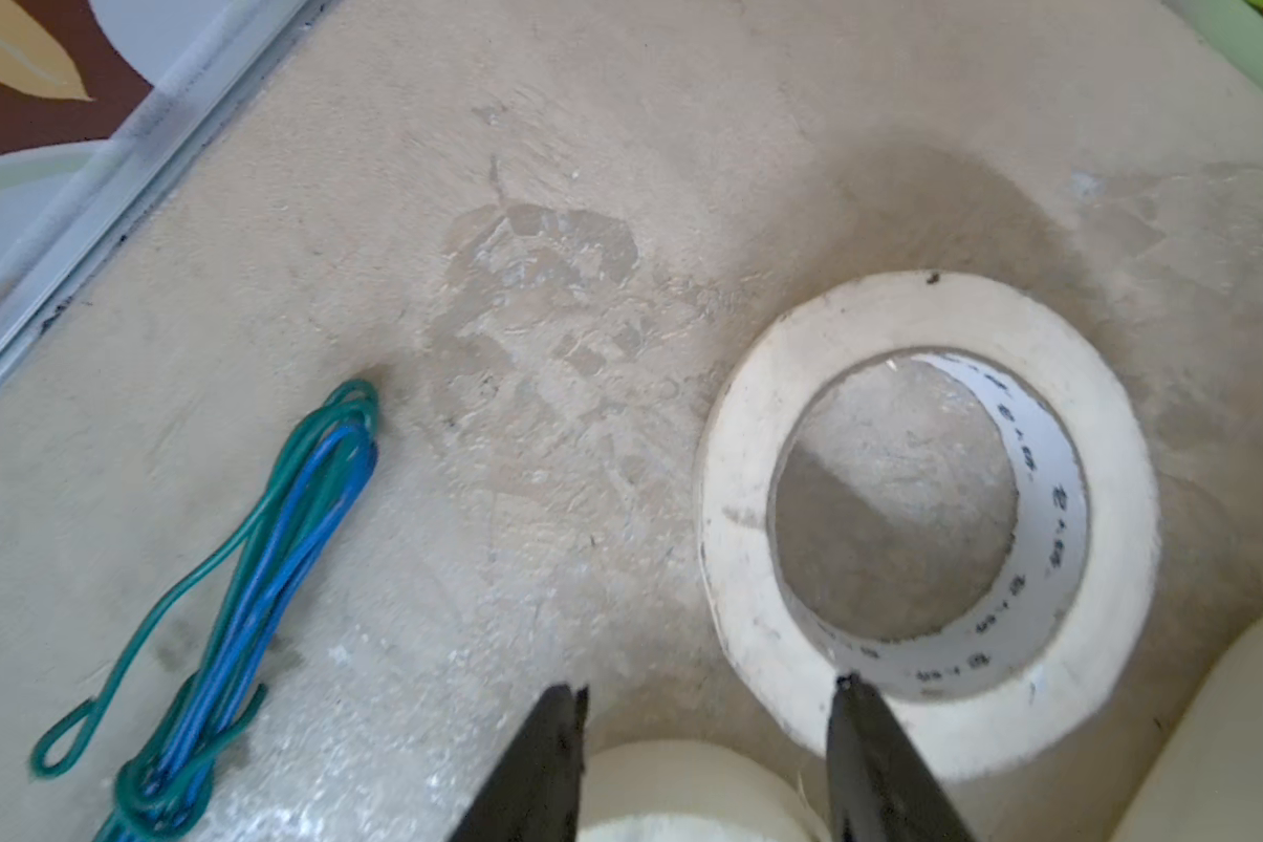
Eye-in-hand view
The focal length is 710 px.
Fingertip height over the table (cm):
11
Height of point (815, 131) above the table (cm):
0
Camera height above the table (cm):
21
